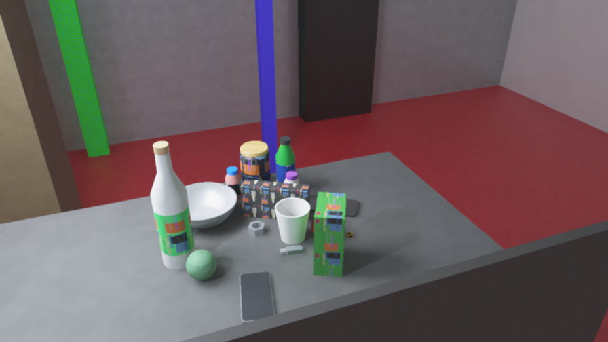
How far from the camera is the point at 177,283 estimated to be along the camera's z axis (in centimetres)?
103.7

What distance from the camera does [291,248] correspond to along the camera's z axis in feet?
3.682

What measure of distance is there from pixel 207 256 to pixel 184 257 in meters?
0.077

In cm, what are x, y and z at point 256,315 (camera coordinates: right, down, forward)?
(-9.5, 29.2, 94.6)

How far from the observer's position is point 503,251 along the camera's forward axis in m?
0.727

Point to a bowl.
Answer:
(210,203)

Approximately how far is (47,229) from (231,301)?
0.568 metres

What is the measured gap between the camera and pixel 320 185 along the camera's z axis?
4.589 ft

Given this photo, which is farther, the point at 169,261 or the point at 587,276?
the point at 169,261

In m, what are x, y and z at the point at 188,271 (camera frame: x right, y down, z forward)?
(-0.251, 0.218, 1.021)

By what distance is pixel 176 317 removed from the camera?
954 mm

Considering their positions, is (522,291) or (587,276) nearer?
(522,291)

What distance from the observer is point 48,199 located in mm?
1801

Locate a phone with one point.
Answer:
[256,296]

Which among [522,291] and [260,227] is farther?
[260,227]

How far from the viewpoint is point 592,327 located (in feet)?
3.034

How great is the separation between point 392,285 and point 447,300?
10.6 cm

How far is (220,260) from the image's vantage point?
3.629ft

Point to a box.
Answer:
[329,234]

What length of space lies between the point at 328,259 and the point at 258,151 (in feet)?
1.327

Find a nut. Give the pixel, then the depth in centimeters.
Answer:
(256, 229), 117.8 centimeters
